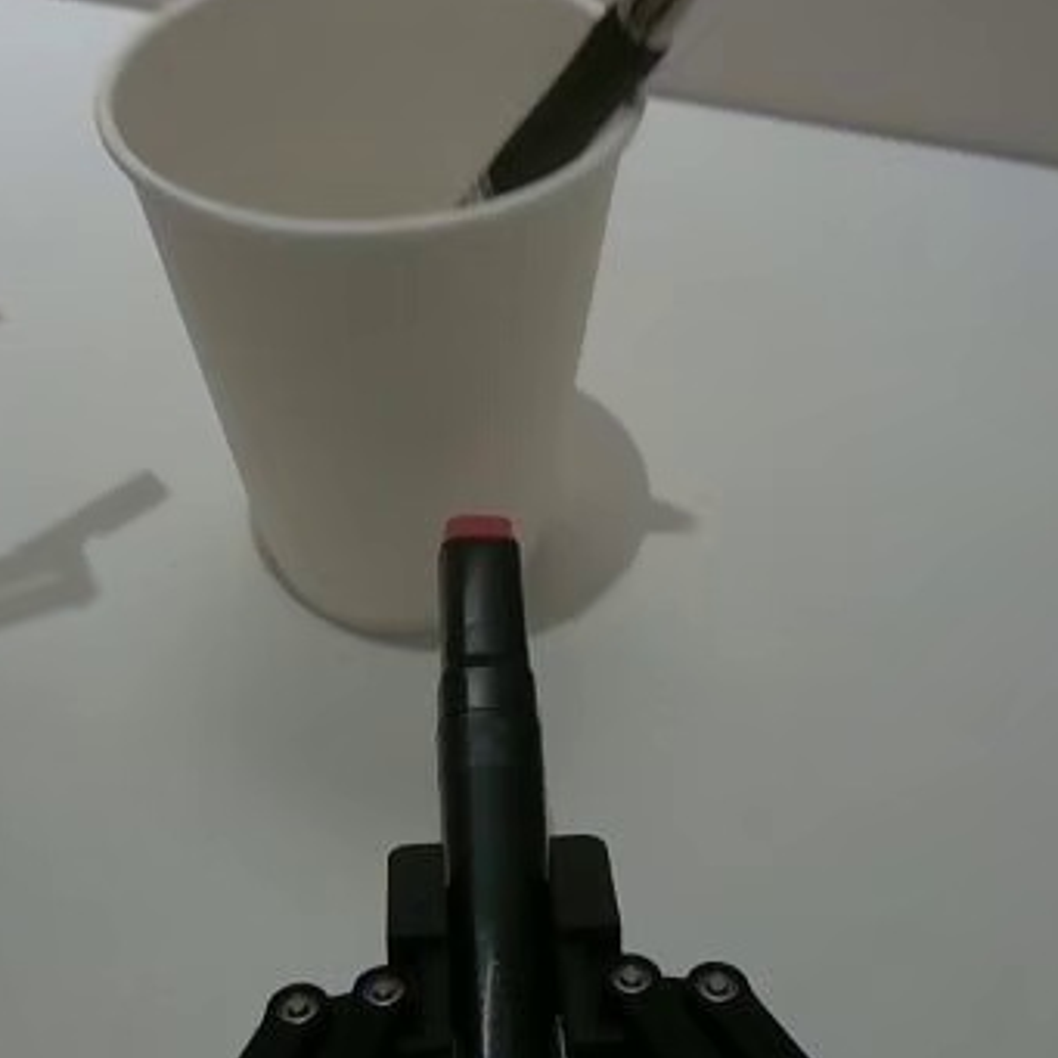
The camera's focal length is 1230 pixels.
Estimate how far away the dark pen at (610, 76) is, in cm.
18.9
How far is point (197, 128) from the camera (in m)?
0.222
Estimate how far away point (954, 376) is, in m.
0.319
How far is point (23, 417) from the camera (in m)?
0.311
